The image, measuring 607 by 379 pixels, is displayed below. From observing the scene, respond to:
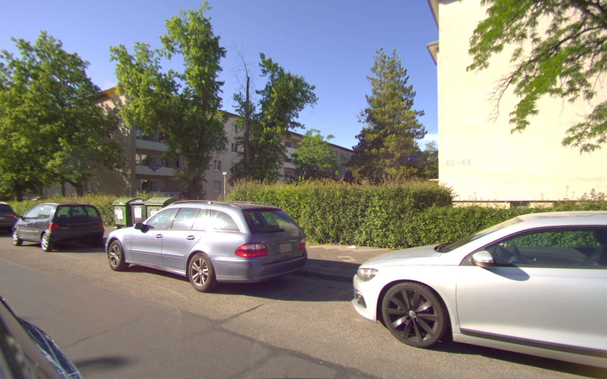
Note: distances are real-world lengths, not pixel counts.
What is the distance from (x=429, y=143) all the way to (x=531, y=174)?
1791cm

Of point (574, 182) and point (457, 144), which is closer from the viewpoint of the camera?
point (574, 182)

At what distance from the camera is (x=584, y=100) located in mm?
13878

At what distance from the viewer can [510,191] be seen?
50.1 ft

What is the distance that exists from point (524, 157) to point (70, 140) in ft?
111

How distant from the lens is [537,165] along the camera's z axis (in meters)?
14.7

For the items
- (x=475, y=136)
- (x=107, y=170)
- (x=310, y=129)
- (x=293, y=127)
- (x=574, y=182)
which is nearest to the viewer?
(x=574, y=182)

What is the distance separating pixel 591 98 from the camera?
38.0 ft

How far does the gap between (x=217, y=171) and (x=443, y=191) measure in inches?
1432

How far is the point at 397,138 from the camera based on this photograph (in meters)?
27.1

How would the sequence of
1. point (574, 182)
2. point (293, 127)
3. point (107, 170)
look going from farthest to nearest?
point (107, 170)
point (293, 127)
point (574, 182)

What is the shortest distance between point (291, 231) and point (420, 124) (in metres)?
26.1

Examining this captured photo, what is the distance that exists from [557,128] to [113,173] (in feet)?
126

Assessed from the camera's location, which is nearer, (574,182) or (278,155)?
(574,182)

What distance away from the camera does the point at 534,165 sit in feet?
48.4

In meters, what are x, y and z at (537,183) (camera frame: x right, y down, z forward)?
(11.13, -0.25, 14.70)

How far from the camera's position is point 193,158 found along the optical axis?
2928 centimetres

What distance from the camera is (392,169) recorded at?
2614 cm

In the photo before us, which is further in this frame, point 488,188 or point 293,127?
point 293,127

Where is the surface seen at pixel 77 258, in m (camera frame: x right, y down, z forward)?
(-5.91, 1.83, 8.45)

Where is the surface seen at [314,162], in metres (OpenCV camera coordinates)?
(1.92, -3.14, 39.18)

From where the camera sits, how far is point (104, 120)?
96.9 ft

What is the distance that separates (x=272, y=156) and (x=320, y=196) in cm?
1993
